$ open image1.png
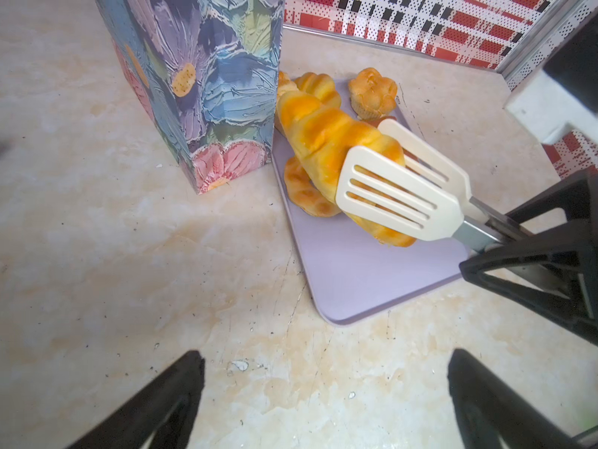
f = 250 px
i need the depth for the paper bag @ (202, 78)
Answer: Its depth is about 22 cm.
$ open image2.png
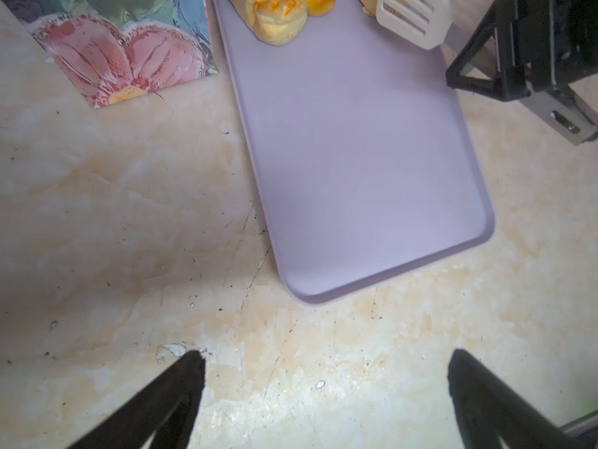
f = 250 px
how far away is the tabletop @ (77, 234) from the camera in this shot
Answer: Depth: 22 cm.
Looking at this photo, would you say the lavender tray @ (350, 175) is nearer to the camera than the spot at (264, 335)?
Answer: No
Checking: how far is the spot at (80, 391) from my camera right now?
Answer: The depth is 20 cm.
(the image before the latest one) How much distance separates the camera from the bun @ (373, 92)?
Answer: The camera is 41 cm from the bun @ (373, 92).
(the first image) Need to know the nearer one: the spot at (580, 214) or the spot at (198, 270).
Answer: Going with the spot at (580, 214).
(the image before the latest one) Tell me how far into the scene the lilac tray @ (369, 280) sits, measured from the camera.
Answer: I'd say 33 cm.
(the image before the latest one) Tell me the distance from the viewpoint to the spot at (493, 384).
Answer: 7 cm, roughly.
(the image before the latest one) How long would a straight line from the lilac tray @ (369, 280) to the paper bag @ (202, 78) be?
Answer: They're about 28 cm apart.
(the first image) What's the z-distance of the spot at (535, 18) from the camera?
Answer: Looks like 55 cm.
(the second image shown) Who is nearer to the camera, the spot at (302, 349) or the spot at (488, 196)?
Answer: The spot at (302, 349).
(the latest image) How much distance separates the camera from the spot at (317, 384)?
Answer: Its depth is about 23 cm.
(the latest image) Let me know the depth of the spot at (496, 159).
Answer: Depth: 31 cm.
